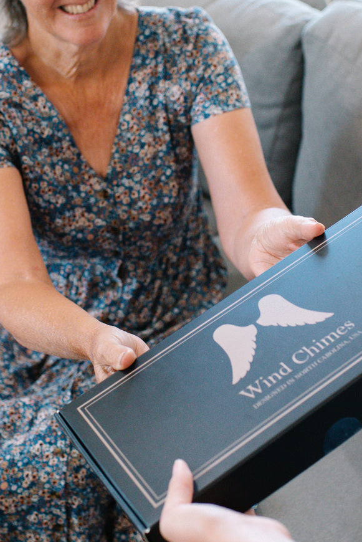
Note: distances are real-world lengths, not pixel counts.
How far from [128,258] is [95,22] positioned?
0.42 metres

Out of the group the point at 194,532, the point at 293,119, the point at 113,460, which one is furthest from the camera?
the point at 293,119

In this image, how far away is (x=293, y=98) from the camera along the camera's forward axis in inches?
61.0

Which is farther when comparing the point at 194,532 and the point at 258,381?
the point at 258,381

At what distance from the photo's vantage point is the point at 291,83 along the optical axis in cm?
154

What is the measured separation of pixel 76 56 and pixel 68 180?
214 millimetres

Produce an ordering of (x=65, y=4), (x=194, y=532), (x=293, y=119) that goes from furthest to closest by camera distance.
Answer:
(x=293, y=119) → (x=65, y=4) → (x=194, y=532)

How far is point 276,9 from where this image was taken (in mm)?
1576

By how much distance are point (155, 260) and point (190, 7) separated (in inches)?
23.6

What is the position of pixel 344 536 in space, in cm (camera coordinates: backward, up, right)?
(-110, -38, 24)

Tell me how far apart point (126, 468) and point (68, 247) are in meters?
0.68

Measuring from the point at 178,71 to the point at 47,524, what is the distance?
0.78 meters

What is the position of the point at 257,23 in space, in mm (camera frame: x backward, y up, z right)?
(-1557, 520, 161)

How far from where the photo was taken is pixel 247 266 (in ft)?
3.87

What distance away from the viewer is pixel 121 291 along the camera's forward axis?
54.1 inches

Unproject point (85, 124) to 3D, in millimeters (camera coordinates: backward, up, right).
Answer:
(-1317, 259, -168)

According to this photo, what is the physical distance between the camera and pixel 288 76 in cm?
153

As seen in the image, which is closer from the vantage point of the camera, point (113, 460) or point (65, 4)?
point (113, 460)

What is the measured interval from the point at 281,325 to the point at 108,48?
0.71m

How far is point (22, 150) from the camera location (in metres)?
1.27

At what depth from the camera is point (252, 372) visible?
2.65 ft

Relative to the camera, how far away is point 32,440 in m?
1.15

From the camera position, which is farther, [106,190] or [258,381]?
[106,190]
